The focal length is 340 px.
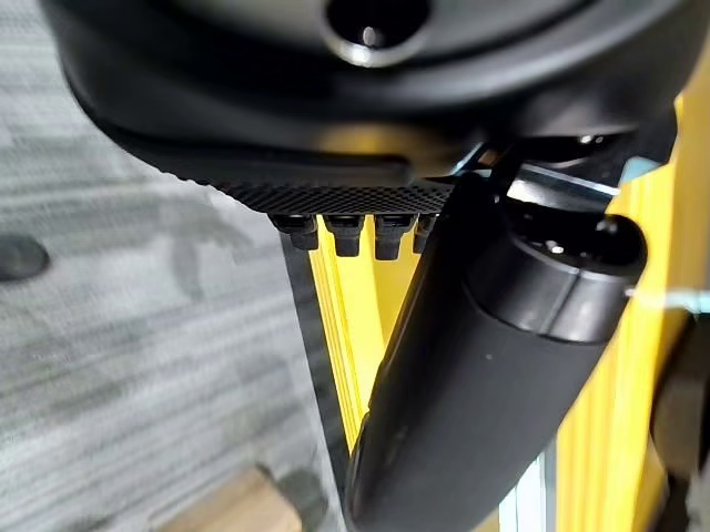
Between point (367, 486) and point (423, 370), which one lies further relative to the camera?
point (367, 486)

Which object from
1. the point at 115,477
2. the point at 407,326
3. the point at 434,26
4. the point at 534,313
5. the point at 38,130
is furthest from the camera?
the point at 115,477

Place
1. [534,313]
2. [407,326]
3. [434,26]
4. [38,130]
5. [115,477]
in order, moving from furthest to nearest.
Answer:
[115,477], [38,130], [407,326], [534,313], [434,26]

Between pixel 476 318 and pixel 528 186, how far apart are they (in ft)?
0.092

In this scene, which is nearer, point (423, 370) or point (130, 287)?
point (423, 370)

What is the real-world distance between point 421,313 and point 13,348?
26.73 inches

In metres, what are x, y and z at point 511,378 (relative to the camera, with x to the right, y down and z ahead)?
(0.032, 0.023, 0.077)

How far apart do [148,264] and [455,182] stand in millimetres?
645

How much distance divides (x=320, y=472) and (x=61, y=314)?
26.79 inches

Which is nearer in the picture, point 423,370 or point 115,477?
point 423,370

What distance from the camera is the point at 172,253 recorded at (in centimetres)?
60.3

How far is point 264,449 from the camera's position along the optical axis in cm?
77.5

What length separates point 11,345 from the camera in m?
0.485

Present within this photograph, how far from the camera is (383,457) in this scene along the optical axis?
0.336 feet

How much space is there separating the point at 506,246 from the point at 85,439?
750 millimetres

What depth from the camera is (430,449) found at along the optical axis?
9.5cm

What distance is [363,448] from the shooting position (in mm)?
110

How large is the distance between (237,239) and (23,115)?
0.341 m

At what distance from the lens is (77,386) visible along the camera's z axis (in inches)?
21.30

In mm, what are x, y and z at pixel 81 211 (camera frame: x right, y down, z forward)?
(-446, -107, 518)

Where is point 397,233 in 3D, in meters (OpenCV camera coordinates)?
(0.012, -0.021, 0.150)

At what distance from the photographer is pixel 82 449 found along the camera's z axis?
554mm

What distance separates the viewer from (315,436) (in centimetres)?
86.2
